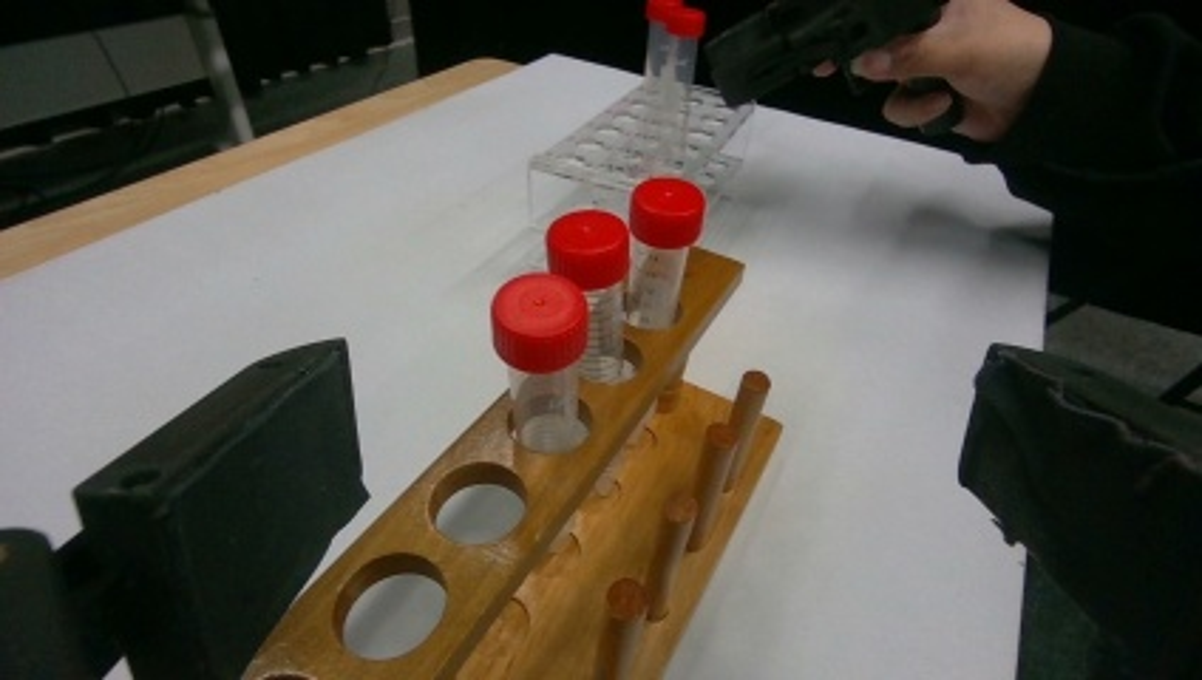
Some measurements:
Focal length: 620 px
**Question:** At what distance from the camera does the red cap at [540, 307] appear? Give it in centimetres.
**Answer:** The depth is 12.9 centimetres.

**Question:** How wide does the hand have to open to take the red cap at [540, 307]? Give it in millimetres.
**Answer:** That'd be about 19 millimetres.

